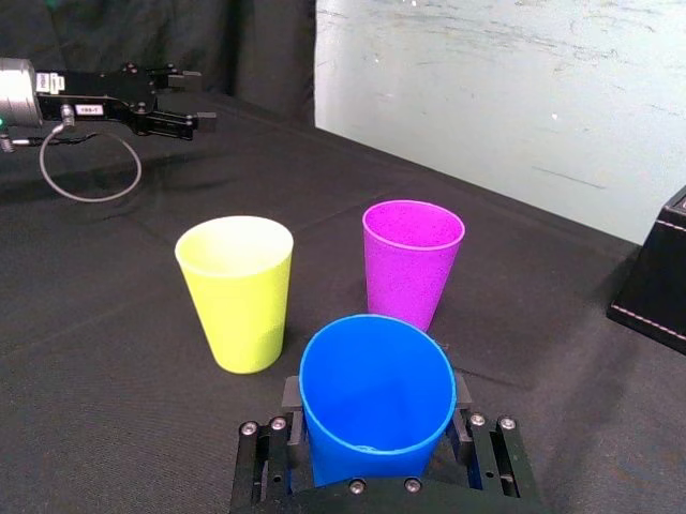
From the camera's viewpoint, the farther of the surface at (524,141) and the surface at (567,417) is the surface at (524,141).
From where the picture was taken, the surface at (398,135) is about 92.4 cm away.
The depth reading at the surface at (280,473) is 14.1 cm.
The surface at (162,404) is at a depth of 24.0 cm.
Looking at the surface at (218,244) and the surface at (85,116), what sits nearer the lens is the surface at (218,244).
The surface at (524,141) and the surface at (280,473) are 72.4 cm apart.
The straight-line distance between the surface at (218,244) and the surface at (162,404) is 9.7 cm.
